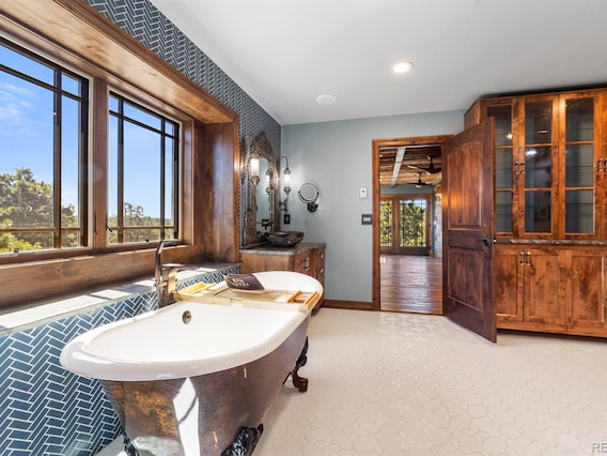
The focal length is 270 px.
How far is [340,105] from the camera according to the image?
119 inches

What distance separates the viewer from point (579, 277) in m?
2.35

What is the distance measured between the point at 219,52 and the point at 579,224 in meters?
3.52

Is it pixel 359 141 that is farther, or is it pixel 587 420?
pixel 359 141

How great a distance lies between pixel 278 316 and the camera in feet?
4.65

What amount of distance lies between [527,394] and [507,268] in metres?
1.23

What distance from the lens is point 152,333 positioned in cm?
129

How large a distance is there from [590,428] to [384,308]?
2.10 metres

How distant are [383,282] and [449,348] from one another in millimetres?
2609

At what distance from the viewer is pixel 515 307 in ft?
8.26

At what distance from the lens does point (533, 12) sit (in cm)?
159

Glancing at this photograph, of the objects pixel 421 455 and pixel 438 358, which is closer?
pixel 421 455

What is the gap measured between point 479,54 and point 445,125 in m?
1.15

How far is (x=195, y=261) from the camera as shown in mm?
2415

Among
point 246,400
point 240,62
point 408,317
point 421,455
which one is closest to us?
point 246,400

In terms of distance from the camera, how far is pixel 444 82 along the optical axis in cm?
246

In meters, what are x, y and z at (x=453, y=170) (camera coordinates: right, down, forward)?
(1.66, -0.63, 2.90)

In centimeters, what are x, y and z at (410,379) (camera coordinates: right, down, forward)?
(77, 107, 188)

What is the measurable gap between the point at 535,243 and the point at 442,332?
4.00 feet

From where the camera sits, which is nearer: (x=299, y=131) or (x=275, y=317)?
(x=275, y=317)

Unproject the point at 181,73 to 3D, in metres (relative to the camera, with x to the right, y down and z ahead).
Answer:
(-0.78, -1.00, 1.81)

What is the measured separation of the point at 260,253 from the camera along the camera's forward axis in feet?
8.55

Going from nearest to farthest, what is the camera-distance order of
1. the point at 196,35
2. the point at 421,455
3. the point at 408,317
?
the point at 421,455
the point at 196,35
the point at 408,317
